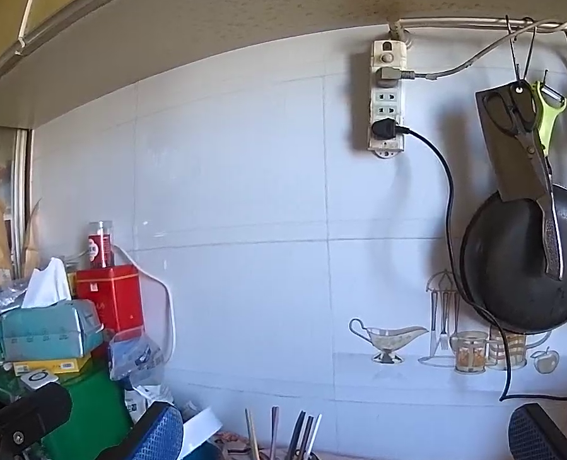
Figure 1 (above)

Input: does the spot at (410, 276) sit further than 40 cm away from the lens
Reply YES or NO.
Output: YES
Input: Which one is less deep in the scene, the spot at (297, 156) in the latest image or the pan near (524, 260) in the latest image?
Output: The pan near (524, 260) in the latest image
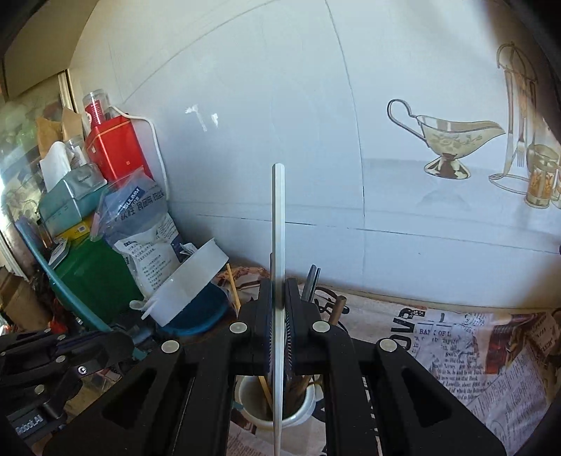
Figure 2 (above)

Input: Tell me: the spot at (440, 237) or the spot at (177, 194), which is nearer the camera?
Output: The spot at (440, 237)
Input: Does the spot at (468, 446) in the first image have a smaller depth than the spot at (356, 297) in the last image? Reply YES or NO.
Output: NO
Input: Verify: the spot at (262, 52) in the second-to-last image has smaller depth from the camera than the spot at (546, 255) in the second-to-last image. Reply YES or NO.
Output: NO
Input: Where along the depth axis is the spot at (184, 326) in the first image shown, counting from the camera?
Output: 77.6 cm
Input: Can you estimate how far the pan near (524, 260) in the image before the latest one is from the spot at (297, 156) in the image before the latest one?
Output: 41.0 cm
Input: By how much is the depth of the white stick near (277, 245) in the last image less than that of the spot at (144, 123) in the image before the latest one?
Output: 67.6 cm
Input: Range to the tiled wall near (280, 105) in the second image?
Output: 21.3 cm
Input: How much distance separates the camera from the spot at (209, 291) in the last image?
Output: 36.9 cm
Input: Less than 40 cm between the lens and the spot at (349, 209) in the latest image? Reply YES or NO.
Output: YES
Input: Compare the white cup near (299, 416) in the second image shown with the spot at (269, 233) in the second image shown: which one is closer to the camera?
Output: The white cup near (299, 416) in the second image shown
